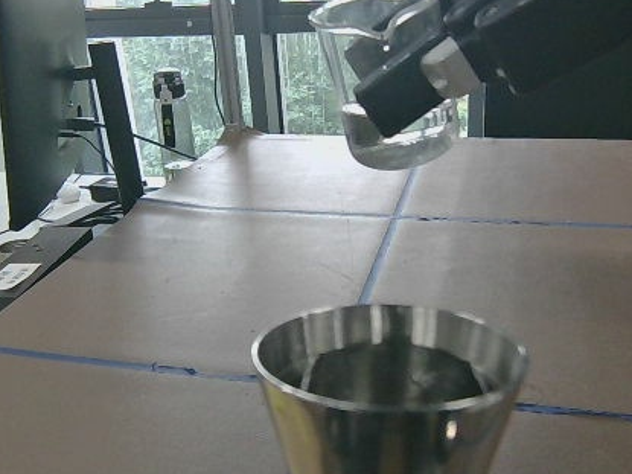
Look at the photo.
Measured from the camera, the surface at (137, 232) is 0.998 meters away.
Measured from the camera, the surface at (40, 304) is 0.819 meters away.
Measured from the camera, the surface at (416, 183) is 1.118 meters away.
